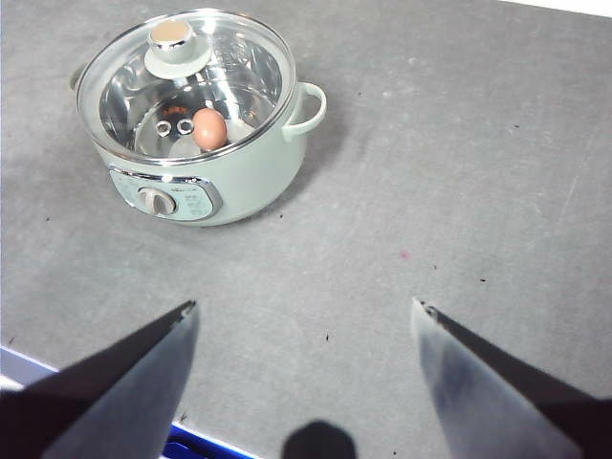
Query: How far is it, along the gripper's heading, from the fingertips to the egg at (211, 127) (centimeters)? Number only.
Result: 40.0
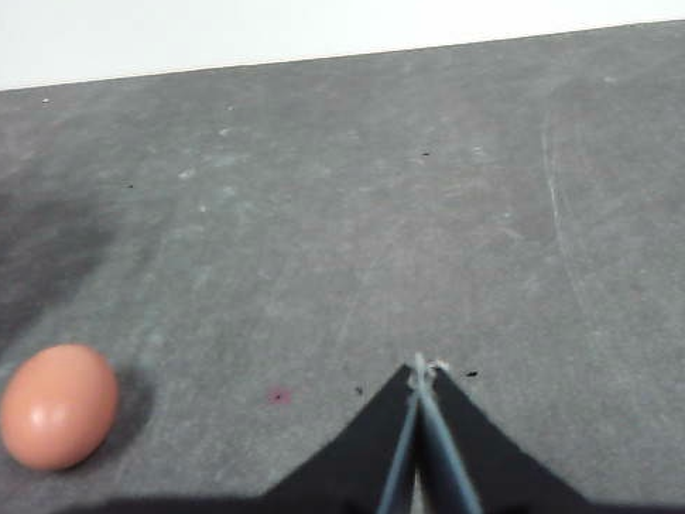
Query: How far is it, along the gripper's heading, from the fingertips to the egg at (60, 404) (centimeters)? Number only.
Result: 9.8
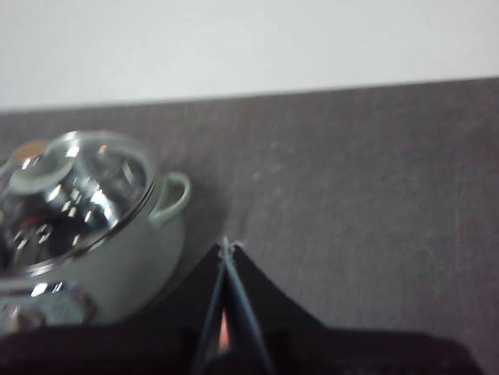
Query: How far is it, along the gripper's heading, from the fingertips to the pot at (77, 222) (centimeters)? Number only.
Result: 35.6
